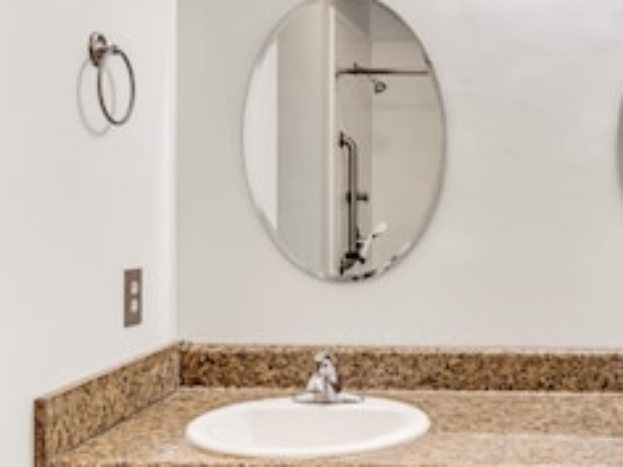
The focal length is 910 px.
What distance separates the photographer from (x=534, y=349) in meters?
2.09

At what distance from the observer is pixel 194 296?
2.28 m

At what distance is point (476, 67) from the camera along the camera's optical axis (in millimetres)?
2120

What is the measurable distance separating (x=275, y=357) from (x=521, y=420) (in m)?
0.63

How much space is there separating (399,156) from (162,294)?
630 millimetres

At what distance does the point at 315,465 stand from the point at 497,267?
73 centimetres

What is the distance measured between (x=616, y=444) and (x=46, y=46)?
124 centimetres

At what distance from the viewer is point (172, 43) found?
2.27 m

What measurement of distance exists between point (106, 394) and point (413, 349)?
67 centimetres

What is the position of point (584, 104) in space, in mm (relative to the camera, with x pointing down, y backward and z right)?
(-305, -2059, 639)

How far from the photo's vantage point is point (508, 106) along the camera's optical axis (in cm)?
210

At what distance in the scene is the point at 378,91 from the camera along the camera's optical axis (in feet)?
7.12

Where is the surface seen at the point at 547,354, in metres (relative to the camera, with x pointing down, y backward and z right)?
(0.28, -2.07, 0.55)

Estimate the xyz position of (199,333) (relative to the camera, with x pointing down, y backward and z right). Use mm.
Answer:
(238, -2283, -253)

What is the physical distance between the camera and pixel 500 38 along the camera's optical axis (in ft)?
6.89

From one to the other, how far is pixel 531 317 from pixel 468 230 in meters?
0.26

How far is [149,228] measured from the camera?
2.14 metres

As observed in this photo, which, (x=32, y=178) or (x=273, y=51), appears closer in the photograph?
(x=32, y=178)

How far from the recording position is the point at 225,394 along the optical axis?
2.20 metres
